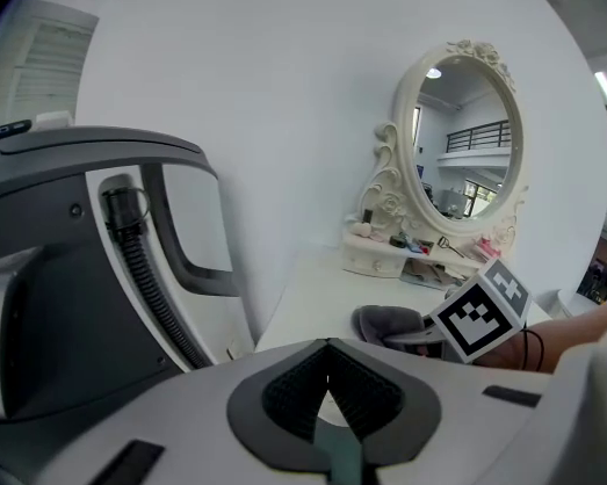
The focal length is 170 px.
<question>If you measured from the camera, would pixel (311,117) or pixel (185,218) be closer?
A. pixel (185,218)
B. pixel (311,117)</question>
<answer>A</answer>
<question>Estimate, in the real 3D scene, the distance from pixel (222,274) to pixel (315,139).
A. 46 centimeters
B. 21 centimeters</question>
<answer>A</answer>
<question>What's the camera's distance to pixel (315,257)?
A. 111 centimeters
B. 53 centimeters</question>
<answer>B</answer>
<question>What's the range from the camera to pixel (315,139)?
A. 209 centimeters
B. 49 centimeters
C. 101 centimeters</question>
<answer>B</answer>
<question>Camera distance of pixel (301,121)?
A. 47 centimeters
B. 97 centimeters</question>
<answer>A</answer>
